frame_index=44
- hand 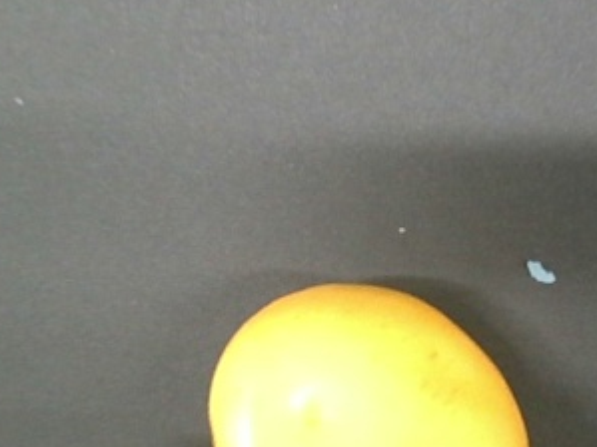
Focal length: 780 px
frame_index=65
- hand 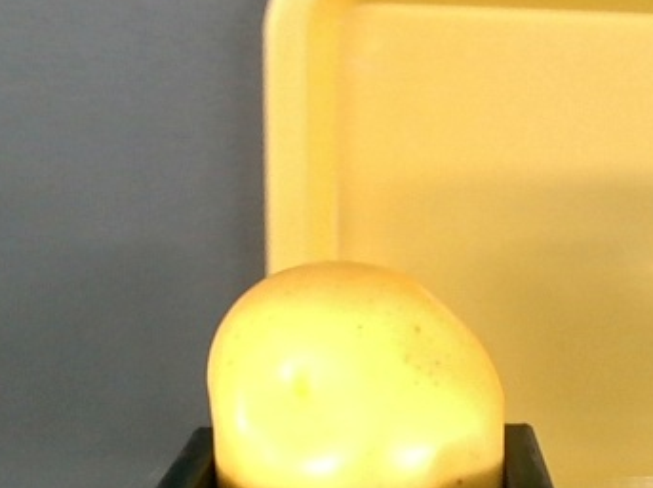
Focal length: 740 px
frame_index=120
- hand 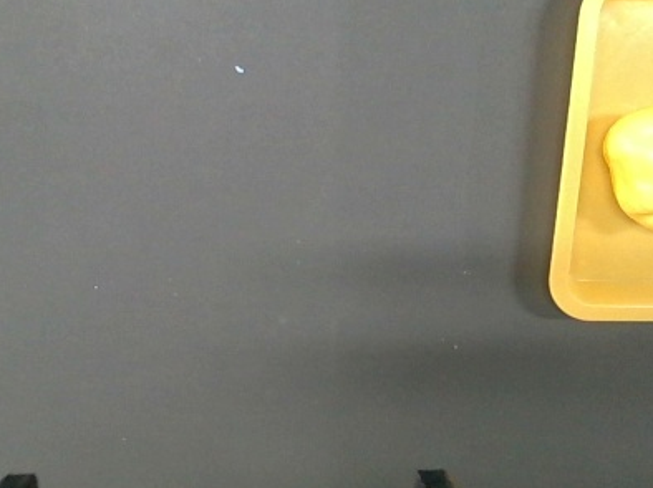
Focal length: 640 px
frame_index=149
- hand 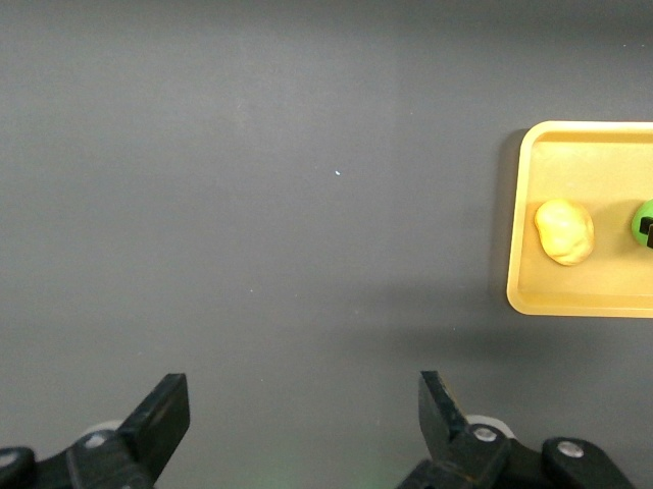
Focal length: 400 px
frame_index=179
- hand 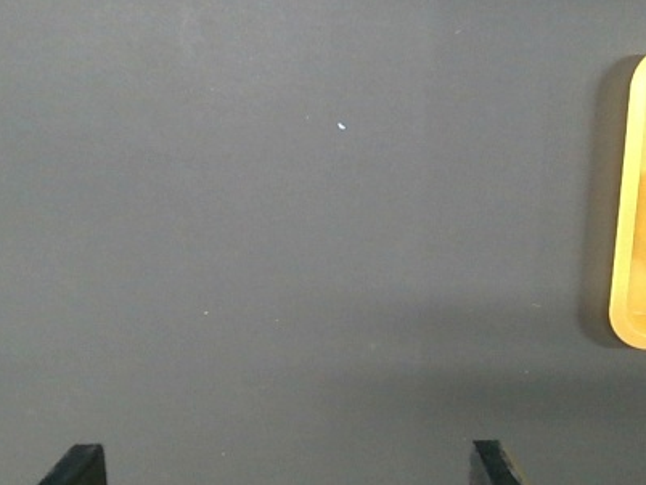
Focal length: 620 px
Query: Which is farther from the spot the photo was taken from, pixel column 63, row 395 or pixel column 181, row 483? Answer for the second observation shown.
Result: pixel column 63, row 395
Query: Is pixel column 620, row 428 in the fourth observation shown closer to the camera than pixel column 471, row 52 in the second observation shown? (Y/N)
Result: N
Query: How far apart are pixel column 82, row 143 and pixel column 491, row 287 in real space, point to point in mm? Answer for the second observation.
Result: 182
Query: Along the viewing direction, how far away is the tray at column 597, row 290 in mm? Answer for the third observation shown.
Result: 534
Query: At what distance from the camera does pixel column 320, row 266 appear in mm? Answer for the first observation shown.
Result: 172
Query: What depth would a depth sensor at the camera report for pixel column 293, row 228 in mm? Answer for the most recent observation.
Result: 576
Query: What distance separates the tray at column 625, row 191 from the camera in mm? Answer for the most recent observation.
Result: 528
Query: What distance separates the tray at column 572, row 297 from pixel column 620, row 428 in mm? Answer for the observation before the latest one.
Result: 234
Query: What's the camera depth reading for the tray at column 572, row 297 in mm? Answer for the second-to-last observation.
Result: 569
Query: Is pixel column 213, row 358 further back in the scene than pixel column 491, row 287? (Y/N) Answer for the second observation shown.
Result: N
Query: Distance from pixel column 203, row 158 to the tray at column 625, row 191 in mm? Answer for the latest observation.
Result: 372
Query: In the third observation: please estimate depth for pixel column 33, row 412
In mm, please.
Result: 552
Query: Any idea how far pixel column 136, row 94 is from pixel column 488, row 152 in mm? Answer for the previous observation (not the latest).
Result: 500
